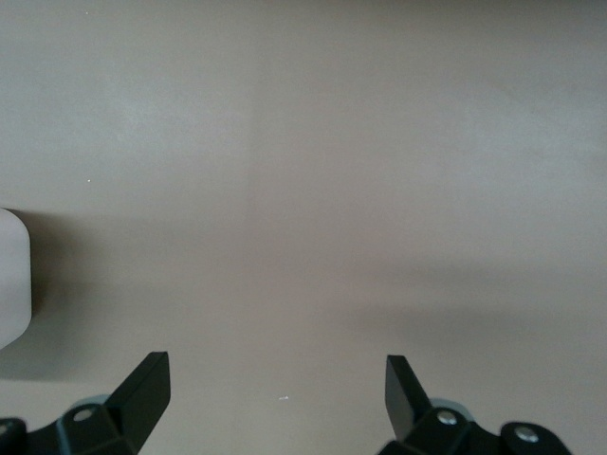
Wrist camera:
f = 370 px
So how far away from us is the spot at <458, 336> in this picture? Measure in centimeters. The depth is 54.2 centimeters.
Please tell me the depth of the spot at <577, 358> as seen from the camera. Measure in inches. Estimated at 21.5 inches.
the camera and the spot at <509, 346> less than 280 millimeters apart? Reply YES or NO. NO
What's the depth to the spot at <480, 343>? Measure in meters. Depth: 0.543 meters.
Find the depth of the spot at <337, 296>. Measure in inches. Roughly 21.1 inches.
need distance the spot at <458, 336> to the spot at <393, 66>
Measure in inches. They're about 15.6 inches apart.
